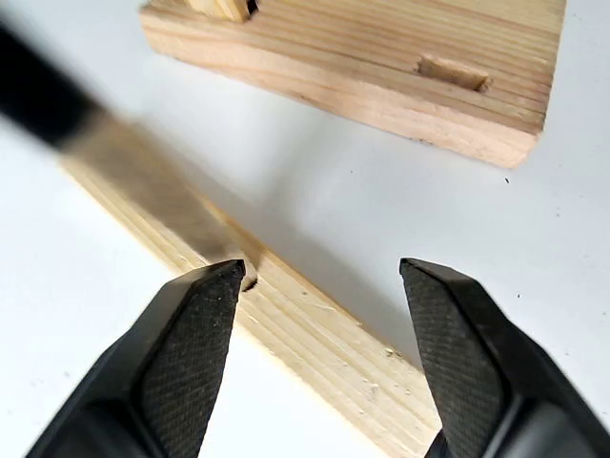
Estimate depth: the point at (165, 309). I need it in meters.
0.064
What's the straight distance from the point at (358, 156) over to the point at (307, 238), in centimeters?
5.9
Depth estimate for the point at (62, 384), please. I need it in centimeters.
12.6
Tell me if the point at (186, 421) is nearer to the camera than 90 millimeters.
yep
